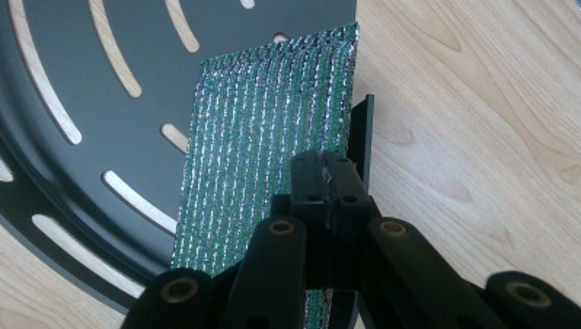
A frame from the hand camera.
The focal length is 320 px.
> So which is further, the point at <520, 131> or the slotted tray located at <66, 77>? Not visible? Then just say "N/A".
point at <520, 131>
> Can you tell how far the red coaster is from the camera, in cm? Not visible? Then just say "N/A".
N/A
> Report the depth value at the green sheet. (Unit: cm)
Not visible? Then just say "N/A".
14.3
